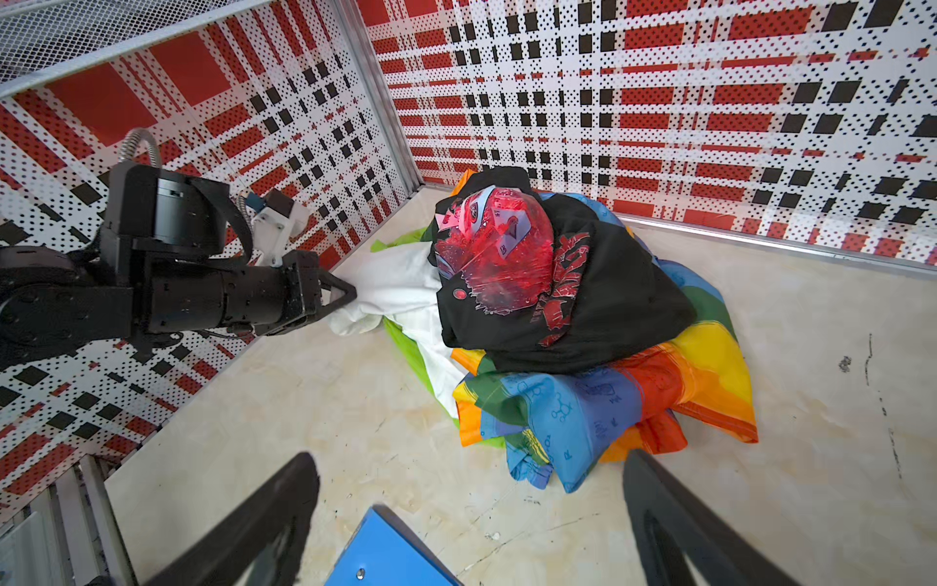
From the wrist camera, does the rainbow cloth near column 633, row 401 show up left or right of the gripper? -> Right
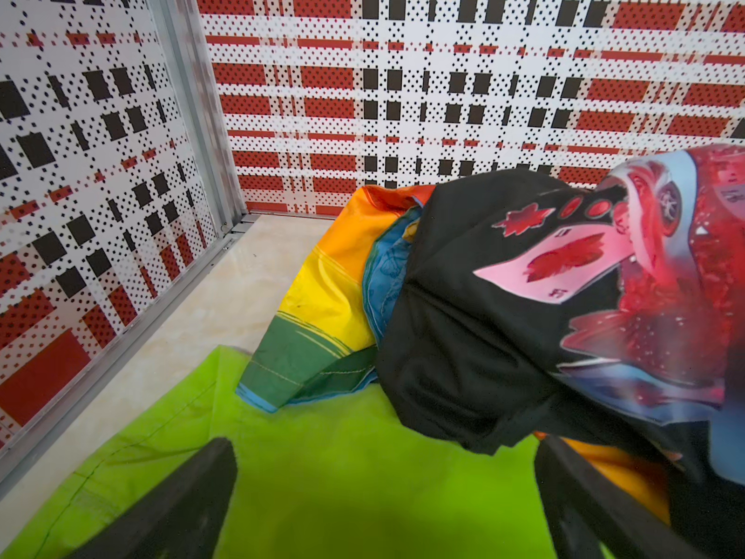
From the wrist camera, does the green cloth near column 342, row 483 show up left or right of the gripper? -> Left
